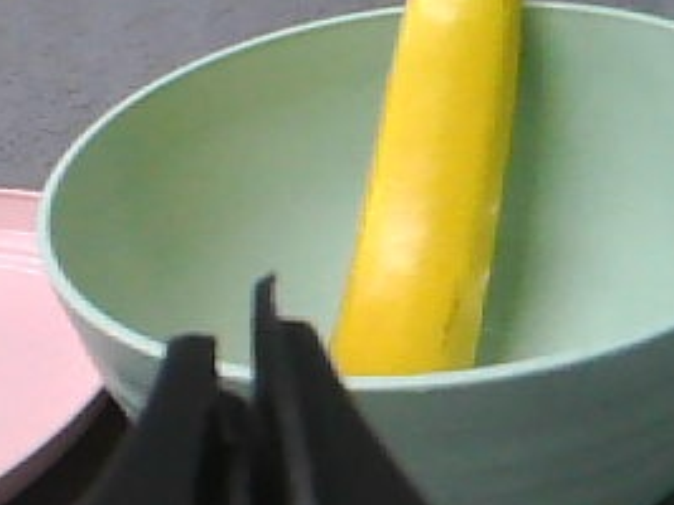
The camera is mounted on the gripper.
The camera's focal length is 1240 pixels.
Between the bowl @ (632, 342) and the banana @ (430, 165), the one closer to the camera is the bowl.
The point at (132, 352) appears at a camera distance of 27.2 centimetres.
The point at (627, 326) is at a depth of 39.1 centimetres.
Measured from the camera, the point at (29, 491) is 37.7 centimetres away.
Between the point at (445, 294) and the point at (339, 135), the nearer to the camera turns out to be the point at (445, 294).
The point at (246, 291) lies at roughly 40.3 centimetres from the camera.
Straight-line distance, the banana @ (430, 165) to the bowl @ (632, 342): 12.9 centimetres.
